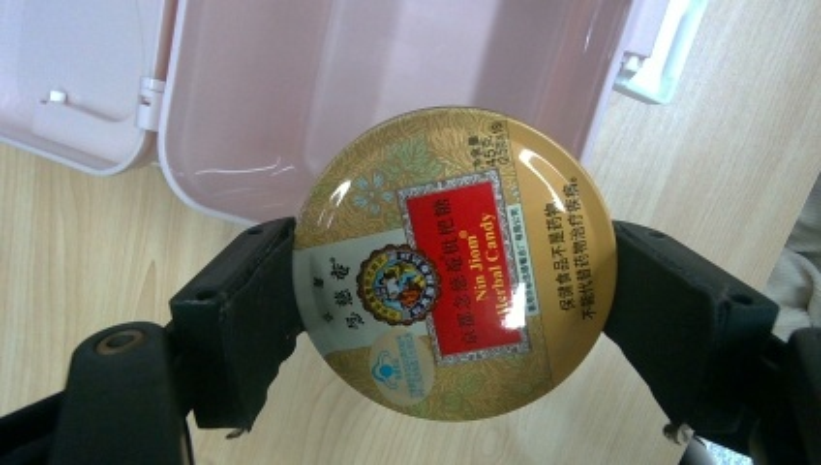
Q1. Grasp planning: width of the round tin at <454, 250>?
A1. 68 millimeters

